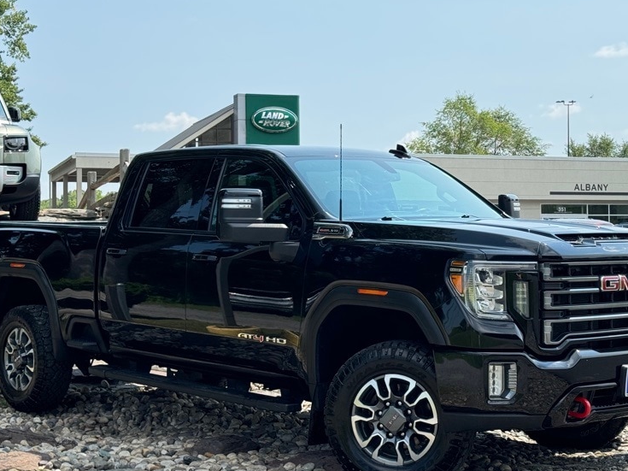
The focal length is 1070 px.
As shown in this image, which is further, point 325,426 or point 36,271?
point 36,271

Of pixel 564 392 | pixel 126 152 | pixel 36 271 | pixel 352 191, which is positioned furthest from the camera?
pixel 126 152

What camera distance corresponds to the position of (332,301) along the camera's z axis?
6138 millimetres

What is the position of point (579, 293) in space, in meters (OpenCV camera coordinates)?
(1.44, 0.31, 5.76)

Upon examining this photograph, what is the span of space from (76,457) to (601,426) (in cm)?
345

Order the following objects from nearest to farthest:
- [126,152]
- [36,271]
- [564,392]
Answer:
[564,392]
[36,271]
[126,152]

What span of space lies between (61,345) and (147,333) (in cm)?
114

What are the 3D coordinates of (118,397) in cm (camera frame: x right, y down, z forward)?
(-167, 138, 931)

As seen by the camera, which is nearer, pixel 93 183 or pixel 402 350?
pixel 402 350

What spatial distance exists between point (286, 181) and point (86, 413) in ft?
10.1

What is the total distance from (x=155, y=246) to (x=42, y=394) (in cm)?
184

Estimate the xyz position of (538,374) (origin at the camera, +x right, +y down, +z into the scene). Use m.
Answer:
(1.17, 0.72, 5.55)

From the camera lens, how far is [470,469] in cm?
654

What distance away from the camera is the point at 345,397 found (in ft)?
19.8

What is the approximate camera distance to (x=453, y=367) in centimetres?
565

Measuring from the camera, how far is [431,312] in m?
5.72

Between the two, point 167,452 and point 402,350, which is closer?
point 402,350

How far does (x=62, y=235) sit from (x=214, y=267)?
5.95ft

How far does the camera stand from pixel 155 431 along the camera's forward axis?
798cm

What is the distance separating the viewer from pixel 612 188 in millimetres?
59687

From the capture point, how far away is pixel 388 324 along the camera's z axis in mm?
6271

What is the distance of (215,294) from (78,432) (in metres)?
1.89

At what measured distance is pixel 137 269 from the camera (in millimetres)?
7524
